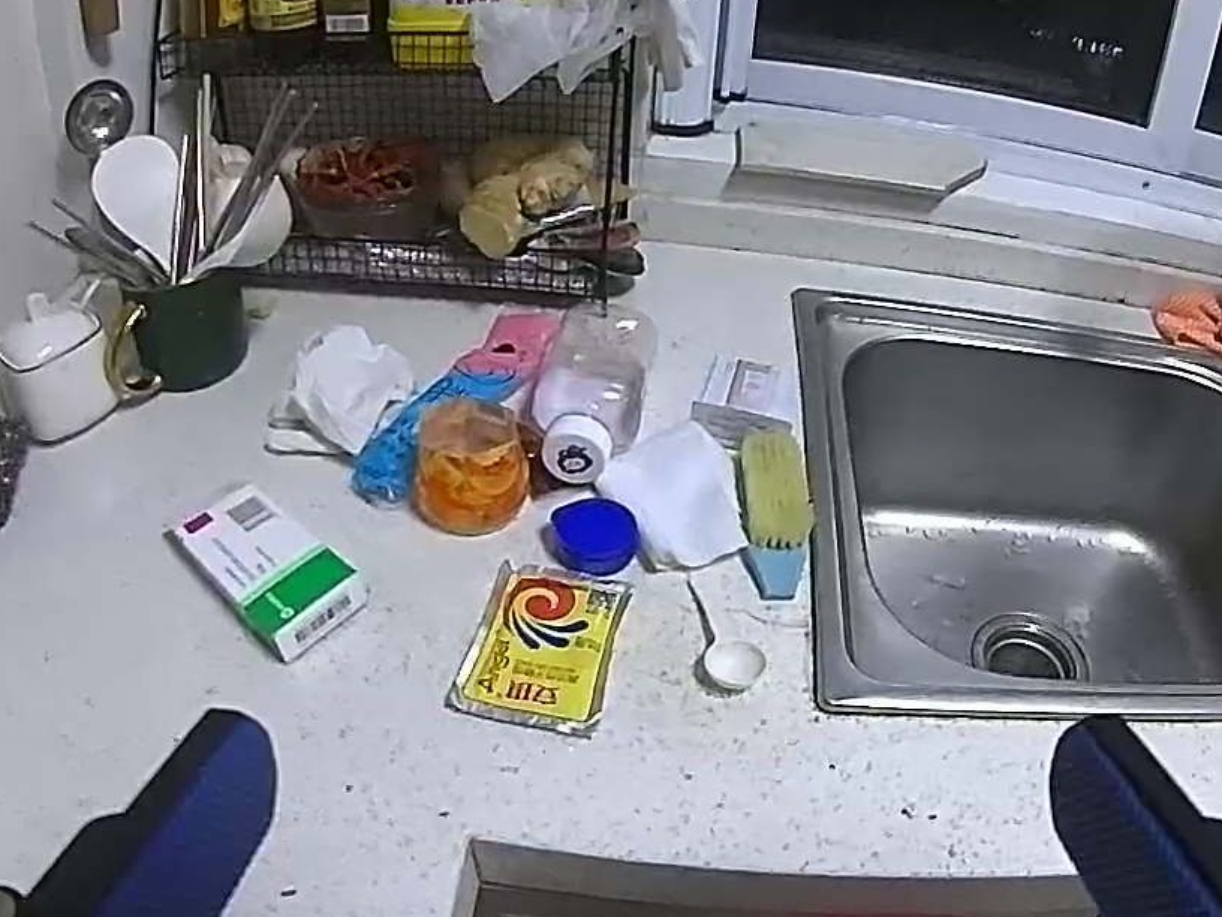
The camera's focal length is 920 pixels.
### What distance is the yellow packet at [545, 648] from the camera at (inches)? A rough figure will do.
17

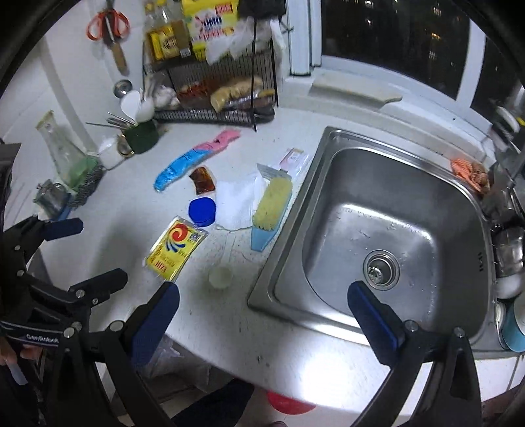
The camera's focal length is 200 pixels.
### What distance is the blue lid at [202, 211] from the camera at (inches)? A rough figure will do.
11

